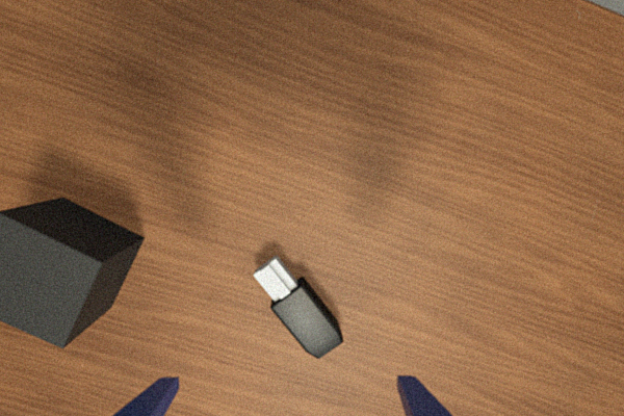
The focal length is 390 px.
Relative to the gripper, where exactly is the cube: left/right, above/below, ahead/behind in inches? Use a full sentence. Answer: Expressed in the hand's own frame, the displacement to the cube is 3.1 inches to the left, 1.1 inches up and 0.8 inches forward.
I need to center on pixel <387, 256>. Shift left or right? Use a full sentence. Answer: To center on pixel <387, 256>, the arm must translate right.
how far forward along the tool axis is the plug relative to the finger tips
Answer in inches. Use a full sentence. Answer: The approach-axis offset between the TCP and the plug is 1.9 inches.
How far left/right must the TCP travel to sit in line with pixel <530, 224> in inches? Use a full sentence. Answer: Lining my fingers up with pixel <530, 224> takes a sideways move of 4.0 inches to the right.
